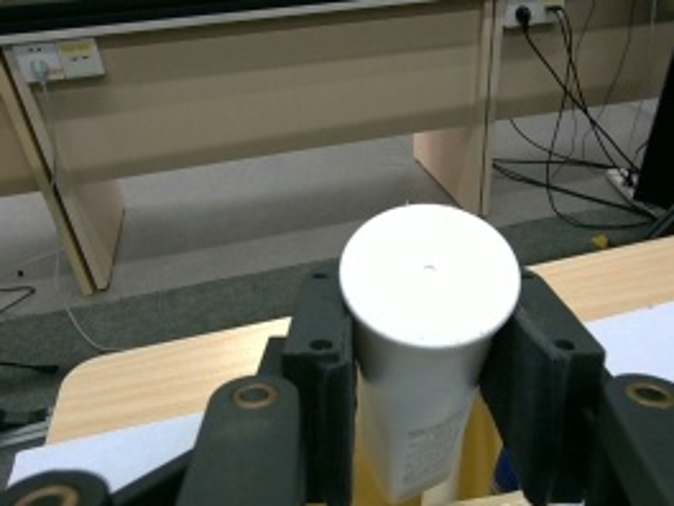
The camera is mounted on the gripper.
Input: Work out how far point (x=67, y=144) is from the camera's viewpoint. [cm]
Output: I'd say 147.2 centimeters.
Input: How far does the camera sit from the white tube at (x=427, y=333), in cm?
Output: The white tube at (x=427, y=333) sits about 8.3 centimeters away.
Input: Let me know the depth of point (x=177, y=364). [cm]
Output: Looks like 39.5 centimeters.
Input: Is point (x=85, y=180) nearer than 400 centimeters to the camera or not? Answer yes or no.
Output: yes
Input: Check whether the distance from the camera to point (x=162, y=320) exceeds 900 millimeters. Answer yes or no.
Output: yes
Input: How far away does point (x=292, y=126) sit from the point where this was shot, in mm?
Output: Maybe 1552 millimeters.
